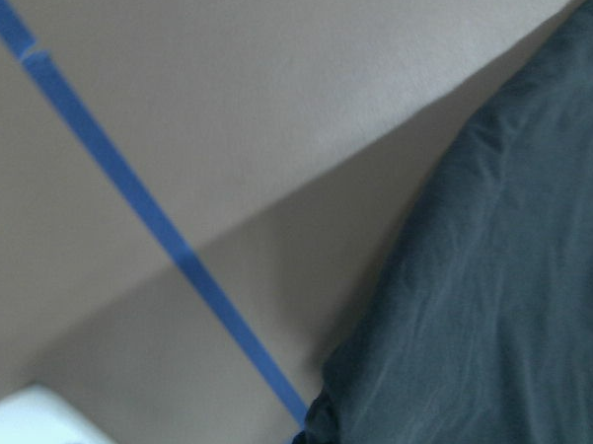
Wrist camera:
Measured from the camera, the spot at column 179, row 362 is 222 millimetres away.
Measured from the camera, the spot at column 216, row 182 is 212 millimetres away.
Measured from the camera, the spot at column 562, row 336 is 286 millimetres away.
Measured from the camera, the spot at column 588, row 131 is 271 millimetres away.
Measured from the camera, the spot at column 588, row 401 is 295 millimetres away.
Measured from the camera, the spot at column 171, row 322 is 216 millimetres away.
